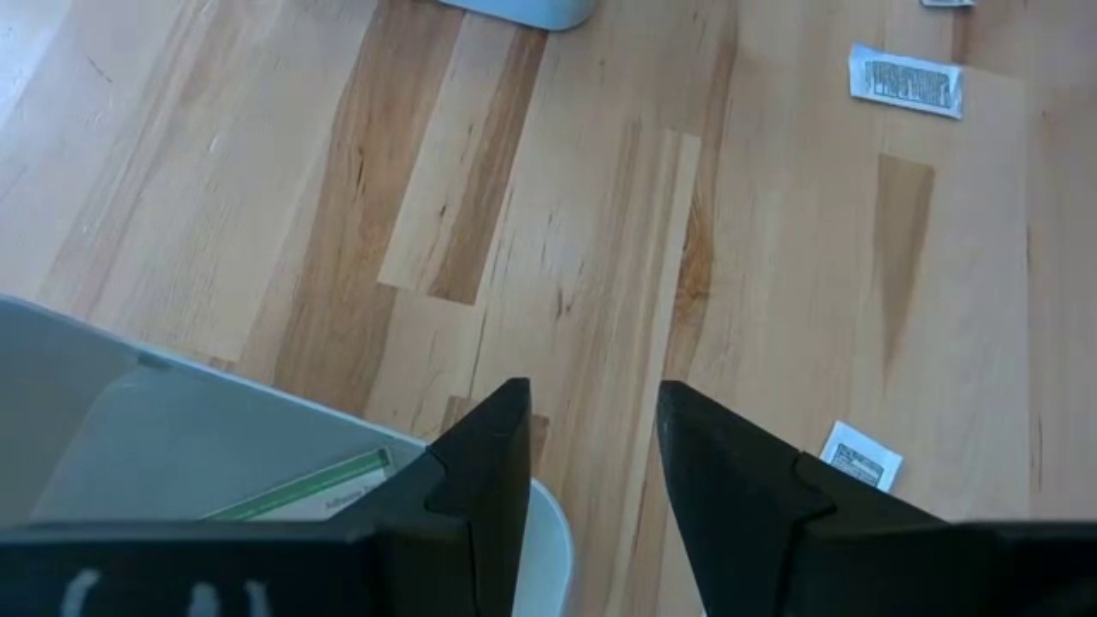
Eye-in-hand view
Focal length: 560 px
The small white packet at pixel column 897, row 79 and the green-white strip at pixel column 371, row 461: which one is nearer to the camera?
It looks like the green-white strip is nearer.

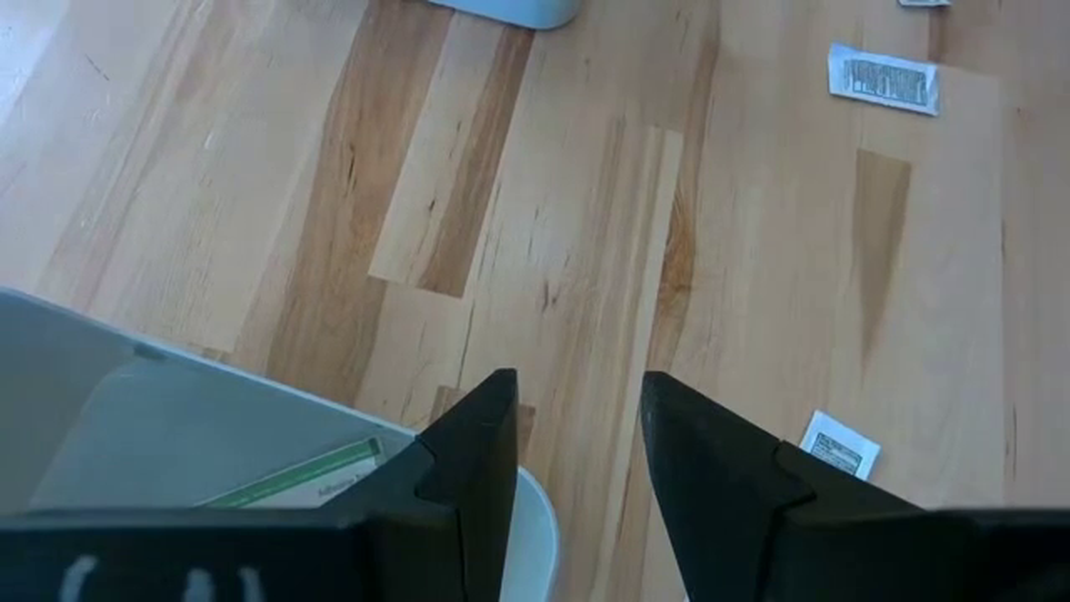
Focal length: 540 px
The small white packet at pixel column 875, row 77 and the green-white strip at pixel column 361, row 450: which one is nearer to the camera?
It looks like the green-white strip is nearer.

